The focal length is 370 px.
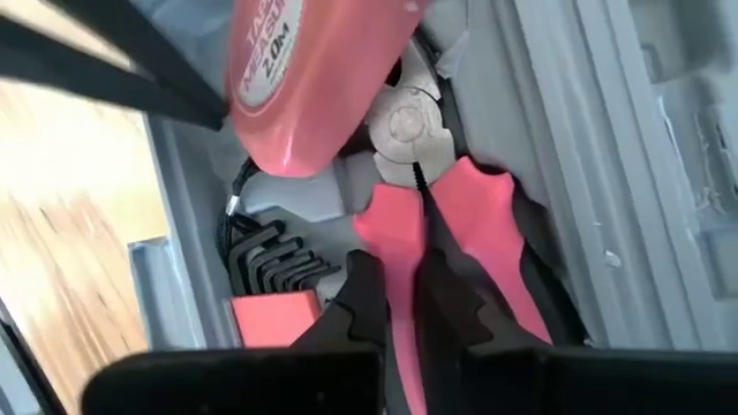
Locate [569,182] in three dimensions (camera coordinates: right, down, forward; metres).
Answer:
(0.048, -0.006, 0.087)

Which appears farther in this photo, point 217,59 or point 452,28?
point 217,59

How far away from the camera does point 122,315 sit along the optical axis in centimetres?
17.1

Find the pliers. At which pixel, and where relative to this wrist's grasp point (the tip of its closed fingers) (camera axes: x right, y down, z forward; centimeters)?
(392, 235), offset (-0.4, -1.1, -1.1)

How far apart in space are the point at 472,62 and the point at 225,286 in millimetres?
103

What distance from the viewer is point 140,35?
0.286 ft

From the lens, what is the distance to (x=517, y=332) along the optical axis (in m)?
0.062

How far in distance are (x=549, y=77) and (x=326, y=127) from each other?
5.3 cm

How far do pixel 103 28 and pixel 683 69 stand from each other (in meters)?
0.128

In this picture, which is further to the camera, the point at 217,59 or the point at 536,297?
the point at 217,59

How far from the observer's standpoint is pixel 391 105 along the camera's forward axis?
0.097 metres

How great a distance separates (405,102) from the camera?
96 mm

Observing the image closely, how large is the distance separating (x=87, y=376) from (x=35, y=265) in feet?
0.207

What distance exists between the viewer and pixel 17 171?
0.187 meters

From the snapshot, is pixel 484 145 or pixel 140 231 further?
pixel 140 231

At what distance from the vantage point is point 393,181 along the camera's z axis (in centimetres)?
9.9

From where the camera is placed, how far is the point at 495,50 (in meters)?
0.091

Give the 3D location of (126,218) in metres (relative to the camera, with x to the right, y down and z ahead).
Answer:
(-0.107, 0.005, 0.164)
